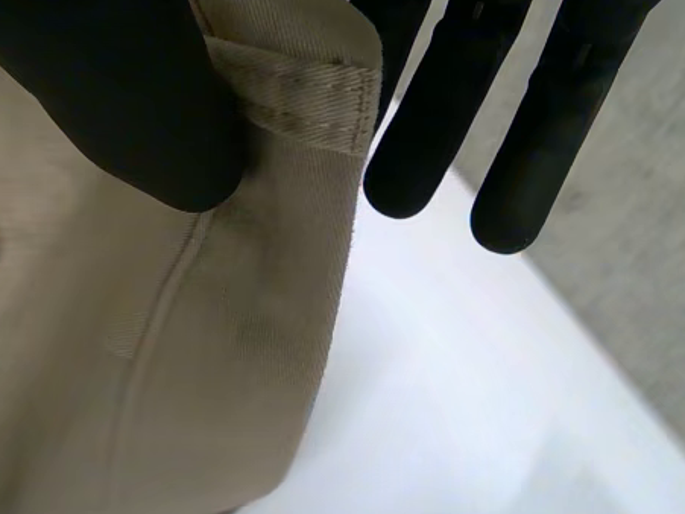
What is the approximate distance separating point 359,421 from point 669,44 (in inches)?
17.07

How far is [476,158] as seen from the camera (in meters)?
0.64

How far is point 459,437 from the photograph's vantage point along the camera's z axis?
1.215 feet

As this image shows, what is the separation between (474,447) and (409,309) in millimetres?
101

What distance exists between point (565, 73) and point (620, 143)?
487mm

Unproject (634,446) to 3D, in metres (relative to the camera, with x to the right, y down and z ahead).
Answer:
(0.246, 0.160, 0.518)

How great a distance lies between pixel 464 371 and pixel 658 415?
286mm

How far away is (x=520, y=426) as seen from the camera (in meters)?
0.42

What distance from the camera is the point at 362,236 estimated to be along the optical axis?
44.5 centimetres

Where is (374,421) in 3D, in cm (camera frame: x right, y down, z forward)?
(1.7, 8.9, 33.0)

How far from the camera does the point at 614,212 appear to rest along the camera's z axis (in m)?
0.57

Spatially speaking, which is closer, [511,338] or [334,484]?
[334,484]

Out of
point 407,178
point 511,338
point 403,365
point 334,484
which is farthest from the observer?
point 511,338

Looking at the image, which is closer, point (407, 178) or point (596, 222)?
point (407, 178)

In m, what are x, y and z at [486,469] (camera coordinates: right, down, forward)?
(0.086, 0.127, 0.366)

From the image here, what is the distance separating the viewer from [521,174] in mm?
127

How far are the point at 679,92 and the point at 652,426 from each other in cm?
30.5

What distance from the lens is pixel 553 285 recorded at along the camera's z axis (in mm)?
618

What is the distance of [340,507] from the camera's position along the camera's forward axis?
0.28 meters

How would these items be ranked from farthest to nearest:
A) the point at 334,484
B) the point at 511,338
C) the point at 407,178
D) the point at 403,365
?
1. the point at 511,338
2. the point at 403,365
3. the point at 334,484
4. the point at 407,178

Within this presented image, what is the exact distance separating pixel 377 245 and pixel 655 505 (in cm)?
29.5

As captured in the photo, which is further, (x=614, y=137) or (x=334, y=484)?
(x=614, y=137)

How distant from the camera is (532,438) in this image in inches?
16.49
